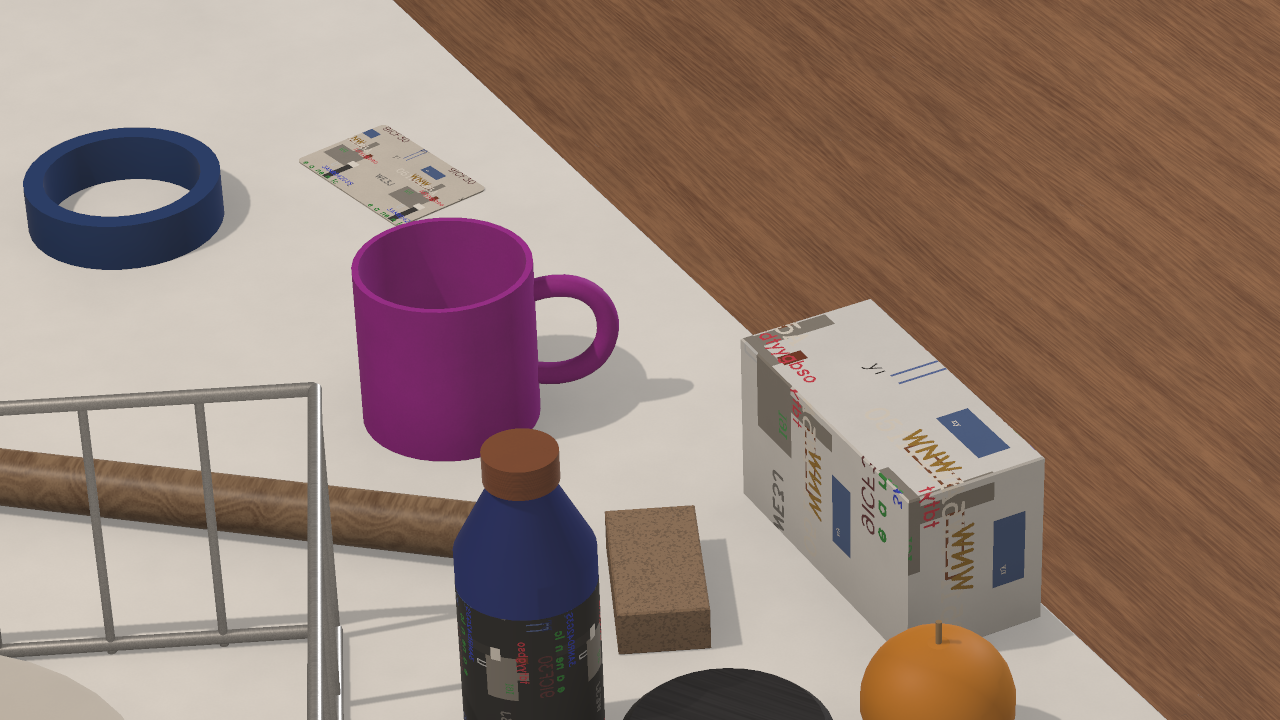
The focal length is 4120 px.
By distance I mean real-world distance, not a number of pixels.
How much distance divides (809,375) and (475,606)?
21.5cm

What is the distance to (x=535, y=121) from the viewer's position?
3.455 m

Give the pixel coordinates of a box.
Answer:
[657,580]

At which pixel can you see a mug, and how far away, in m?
(459, 335), 1.787 m

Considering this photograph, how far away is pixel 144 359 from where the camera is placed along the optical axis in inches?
74.79

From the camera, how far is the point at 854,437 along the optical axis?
1.684 metres

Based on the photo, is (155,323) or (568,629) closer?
(568,629)

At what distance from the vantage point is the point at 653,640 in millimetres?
1696

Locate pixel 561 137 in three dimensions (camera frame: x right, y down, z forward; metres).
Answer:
(-0.065, -0.185, 3.431)

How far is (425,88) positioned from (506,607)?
0.587 metres

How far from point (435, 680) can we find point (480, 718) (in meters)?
0.082

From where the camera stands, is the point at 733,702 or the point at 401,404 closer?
the point at 733,702

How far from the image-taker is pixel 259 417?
185.6cm

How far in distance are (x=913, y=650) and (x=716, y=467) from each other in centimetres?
23.0

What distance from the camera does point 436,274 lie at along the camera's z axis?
6.100 ft

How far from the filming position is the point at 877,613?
1.701 meters

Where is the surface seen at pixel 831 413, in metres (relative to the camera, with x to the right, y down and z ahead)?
(0.079, 0.022, 1.699)

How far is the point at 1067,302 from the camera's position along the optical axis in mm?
3192

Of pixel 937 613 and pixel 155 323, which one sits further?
pixel 155 323
